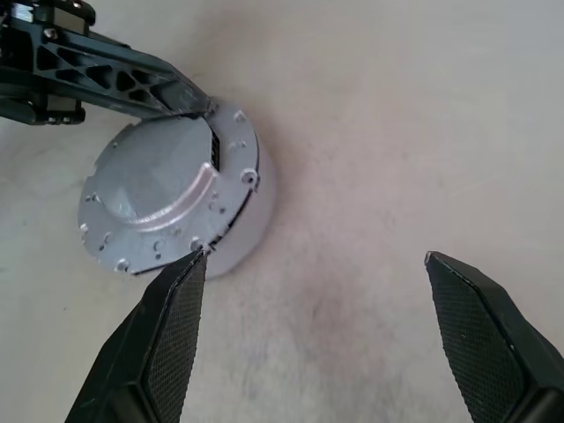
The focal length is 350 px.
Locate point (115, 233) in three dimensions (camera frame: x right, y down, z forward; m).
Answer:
(-0.072, 0.010, 0.155)

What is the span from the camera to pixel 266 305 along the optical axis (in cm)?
15.2

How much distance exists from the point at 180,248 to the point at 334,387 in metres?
0.08

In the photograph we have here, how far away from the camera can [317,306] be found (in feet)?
0.48

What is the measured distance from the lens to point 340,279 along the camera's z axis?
148 mm

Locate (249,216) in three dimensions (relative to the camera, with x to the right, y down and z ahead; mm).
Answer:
(-12, 2, 151)

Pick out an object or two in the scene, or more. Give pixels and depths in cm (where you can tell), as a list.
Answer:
- lid (163, 189): 14.8 cm
- motor housing (242, 231)

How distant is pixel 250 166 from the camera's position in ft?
0.50

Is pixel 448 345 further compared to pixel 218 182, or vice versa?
pixel 218 182

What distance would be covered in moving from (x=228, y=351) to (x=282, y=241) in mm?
53

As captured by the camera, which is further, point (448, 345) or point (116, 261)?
point (116, 261)

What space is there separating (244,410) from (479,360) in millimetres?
94

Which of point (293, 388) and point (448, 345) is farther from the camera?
point (293, 388)

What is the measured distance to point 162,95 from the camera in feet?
0.51

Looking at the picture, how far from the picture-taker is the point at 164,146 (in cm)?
16.0

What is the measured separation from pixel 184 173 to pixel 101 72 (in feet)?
0.19

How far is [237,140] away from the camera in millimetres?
159

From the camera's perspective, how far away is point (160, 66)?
0.15 m
